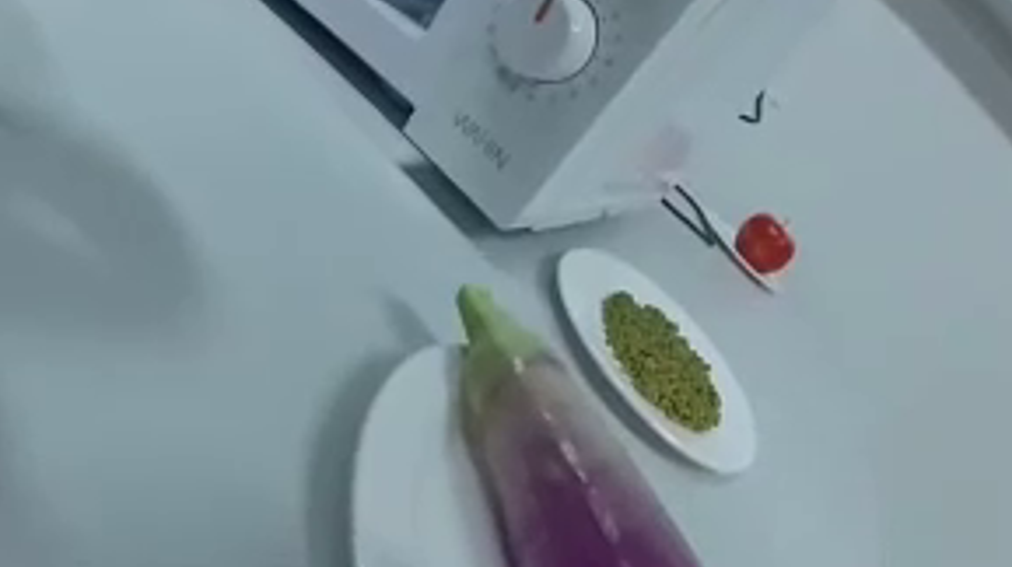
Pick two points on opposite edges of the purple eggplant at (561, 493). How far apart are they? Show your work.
True size: about 4.1 cm
Endpoints: (503, 531), (627, 452)
Size in the image = sqrt((627 - 503)^2 + (531 - 452)^2) = 147 px
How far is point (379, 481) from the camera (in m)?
0.13
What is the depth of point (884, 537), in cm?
34.8
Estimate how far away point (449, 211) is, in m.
0.27
